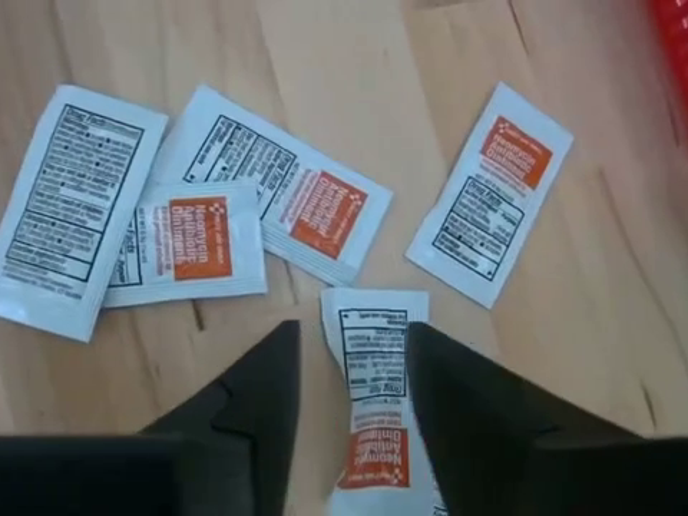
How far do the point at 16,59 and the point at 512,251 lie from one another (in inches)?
5.90

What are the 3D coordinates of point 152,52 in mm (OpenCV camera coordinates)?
(-53, -57, 125)

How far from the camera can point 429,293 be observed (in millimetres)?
138

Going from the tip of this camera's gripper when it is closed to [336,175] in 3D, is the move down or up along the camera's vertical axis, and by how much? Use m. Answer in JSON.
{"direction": "up", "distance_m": 0.043}

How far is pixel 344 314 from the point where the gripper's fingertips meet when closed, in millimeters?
22

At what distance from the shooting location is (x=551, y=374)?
145 millimetres

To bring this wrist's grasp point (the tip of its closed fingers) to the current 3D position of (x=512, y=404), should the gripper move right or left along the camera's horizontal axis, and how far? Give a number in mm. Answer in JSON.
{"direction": "right", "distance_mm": 22}

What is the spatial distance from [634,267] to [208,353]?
13.6cm

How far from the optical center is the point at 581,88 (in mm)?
159

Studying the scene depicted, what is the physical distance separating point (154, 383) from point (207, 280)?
0.030 metres

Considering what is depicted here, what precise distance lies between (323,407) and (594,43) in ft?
0.487

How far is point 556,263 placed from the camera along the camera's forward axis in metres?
0.150

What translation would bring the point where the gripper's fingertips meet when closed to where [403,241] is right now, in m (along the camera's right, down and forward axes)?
(0.015, -0.024, 0.028)

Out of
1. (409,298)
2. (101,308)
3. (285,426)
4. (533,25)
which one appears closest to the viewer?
(285,426)

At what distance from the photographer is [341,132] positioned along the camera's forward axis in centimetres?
13.7

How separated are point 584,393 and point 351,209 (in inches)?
3.59

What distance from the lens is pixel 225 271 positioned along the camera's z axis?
0.124m

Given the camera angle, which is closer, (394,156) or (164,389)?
(164,389)

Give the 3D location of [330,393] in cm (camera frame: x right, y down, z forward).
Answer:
(-0.4, 3.7, 12.8)

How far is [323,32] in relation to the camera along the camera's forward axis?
0.454 ft

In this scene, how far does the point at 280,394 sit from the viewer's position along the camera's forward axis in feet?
0.240

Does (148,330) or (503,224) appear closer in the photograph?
(148,330)

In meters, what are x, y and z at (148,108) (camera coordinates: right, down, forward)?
(-0.054, -0.041, 0.123)

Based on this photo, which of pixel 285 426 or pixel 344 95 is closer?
pixel 285 426

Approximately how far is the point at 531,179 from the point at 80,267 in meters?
0.134

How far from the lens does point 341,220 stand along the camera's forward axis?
13.4 centimetres

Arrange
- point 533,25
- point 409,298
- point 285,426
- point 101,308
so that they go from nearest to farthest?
point 285,426 < point 101,308 < point 409,298 < point 533,25
